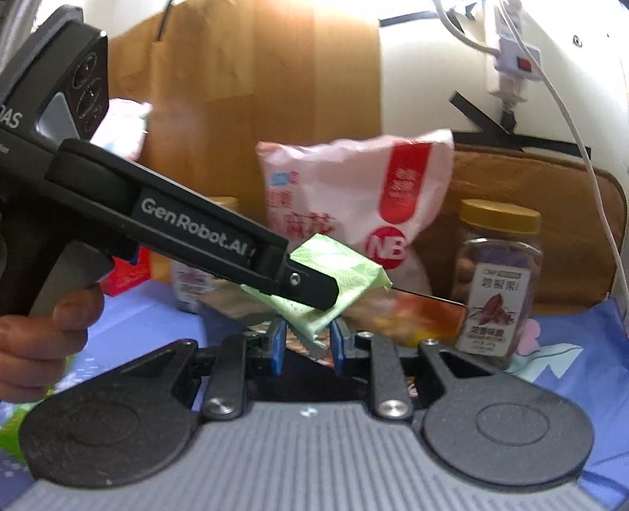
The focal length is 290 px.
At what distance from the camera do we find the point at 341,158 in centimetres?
30.5

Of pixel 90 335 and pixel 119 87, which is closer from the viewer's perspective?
pixel 90 335

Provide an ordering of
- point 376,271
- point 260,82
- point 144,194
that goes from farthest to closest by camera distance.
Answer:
point 260,82, point 376,271, point 144,194

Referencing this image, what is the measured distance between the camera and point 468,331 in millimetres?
255

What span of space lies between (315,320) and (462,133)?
304 millimetres

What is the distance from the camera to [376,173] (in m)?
0.296

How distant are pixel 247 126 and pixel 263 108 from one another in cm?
3.5

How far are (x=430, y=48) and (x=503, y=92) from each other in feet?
0.362

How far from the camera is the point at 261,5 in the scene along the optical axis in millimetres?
320

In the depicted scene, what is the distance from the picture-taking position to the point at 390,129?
1.104ft

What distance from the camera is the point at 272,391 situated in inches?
7.83

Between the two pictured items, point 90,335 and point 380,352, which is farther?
point 90,335

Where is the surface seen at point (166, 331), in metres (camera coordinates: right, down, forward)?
(-0.178, 0.101, 0.334)

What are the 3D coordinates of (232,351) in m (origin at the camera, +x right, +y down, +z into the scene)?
(-0.022, 0.030, 0.082)

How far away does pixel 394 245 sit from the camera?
0.922ft

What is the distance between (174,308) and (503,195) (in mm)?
466

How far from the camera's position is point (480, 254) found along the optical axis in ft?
0.786

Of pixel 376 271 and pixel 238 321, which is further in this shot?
pixel 238 321

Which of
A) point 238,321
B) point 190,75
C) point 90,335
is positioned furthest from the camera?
point 190,75

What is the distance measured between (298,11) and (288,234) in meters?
0.320

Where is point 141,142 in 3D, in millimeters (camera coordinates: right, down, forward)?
(-295, -196, 439)

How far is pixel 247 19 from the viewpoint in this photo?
33.5 cm

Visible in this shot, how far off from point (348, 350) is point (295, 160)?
0.274m
